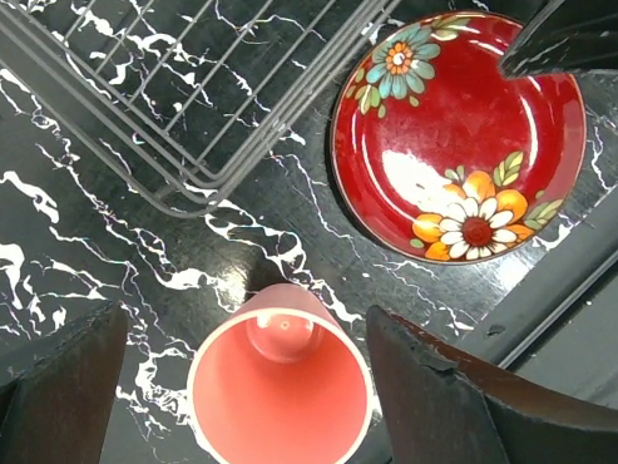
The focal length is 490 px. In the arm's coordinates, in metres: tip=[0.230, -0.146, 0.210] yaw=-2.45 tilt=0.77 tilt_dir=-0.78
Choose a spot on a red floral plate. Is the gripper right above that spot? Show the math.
Red floral plate: at (456, 157)
Where the gripper would land: (275, 248)
Offset right in the picture ≈ 0.119 m
Offset up in the picture ≈ 0.064 m
Picture right, in the arm's axes = (cos(yaw), sin(yaw)) = (cos(-2.45), sin(-2.45)) = (-0.770, -0.638)
Picture up, in the arm's axes = (-sin(yaw), cos(yaw)) = (0.638, -0.770)
Move = offset right × picture right + offset up × picture up = 0.119 × (-0.770, -0.638) + 0.064 × (0.638, -0.770) = (-0.051, -0.125) m
Target = tip + move = (0.230, -0.146) + (-0.051, -0.125) = (0.179, -0.271) m
Length of the move = √((-0.051)² + (-0.125)²) = 0.135 m
Lined up (within 0.02 m)? 0.135 ≥ 0.02, so no
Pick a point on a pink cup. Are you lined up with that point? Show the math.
Pink cup: at (278, 379)
Where the gripper would land: (275, 248)
Offset right in the picture ≈ 0.005 m
Offset up in the picture ≈ -0.086 m
Picture right, in the arm's axes = (cos(yaw), sin(yaw)) = (cos(-2.45), sin(-2.45)) = (-0.770, -0.638)
Picture up, in the arm's axes = (-sin(yaw), cos(yaw)) = (0.638, -0.770)
Move = offset right × picture right + offset up × picture up = 0.005 × (-0.770, -0.638) + (-0.086) × (0.638, -0.770) = (-0.059, 0.063) m
Target = tip + move = (0.230, -0.146) + (-0.059, 0.063) = (0.171, -0.083) m
Length of the move = √((-0.059)² + 0.063²) = 0.086 m
Lined up (within 0.02 m)? 0.086 ≥ 0.02, so no
